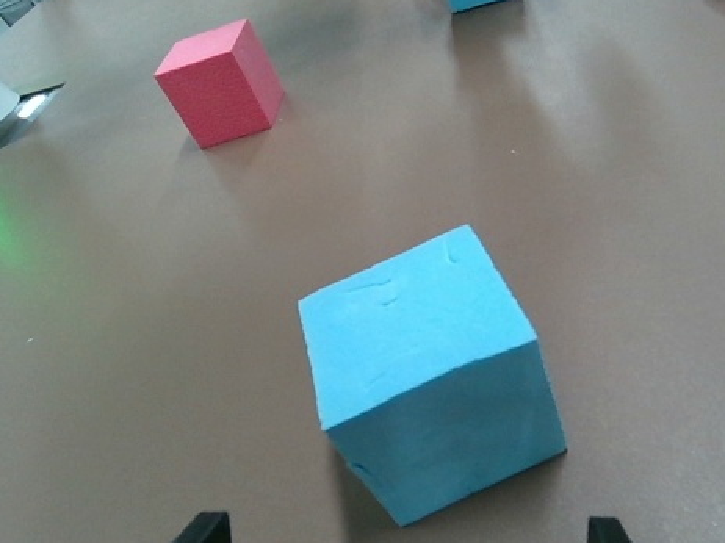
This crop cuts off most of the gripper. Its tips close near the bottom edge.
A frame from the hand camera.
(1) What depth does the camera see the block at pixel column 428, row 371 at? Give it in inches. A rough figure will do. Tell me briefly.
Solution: About 7 inches from the camera.
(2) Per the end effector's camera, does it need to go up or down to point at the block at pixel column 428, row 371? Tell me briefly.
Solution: Should be up.
